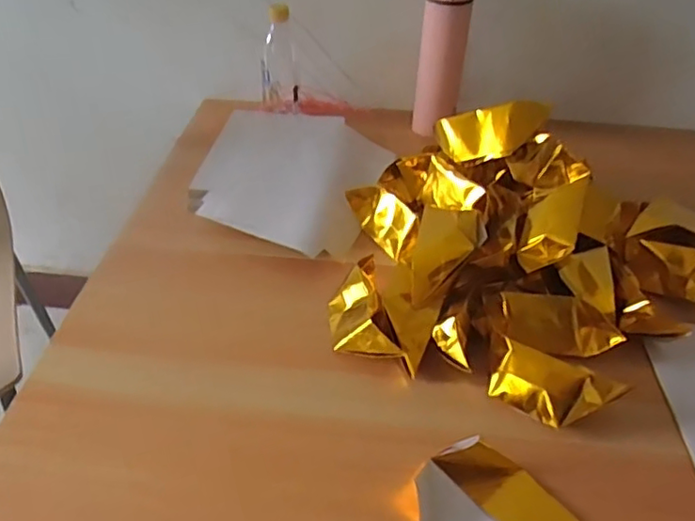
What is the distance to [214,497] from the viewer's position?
0.48m

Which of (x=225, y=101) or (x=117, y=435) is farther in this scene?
(x=225, y=101)

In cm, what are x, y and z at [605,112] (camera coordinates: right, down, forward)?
(40.1, -23.1, 96.5)

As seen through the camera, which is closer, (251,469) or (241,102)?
(251,469)

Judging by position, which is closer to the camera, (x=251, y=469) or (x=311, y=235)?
(x=251, y=469)

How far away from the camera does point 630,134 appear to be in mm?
939

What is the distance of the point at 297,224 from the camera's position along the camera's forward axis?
0.70 metres

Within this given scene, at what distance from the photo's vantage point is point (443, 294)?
0.58 meters

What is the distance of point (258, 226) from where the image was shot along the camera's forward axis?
696 mm

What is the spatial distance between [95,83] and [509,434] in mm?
781

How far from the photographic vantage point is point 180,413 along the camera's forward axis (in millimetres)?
536

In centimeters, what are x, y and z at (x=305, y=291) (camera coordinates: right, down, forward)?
(-4.5, 3.2, 64.1)

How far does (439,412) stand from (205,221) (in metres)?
0.34

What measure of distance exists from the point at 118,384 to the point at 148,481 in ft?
0.34

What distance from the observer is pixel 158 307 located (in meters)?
0.62

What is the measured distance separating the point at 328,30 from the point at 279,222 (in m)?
0.34

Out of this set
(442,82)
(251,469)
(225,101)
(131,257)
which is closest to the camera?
(251,469)

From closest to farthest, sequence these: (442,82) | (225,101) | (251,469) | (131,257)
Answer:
(251,469) → (131,257) → (442,82) → (225,101)

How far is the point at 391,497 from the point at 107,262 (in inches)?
15.09

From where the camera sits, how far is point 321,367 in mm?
578

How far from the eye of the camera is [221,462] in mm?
502

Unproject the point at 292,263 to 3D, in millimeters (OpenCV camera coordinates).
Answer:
(-61, 4, 662)

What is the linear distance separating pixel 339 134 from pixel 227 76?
0.22m
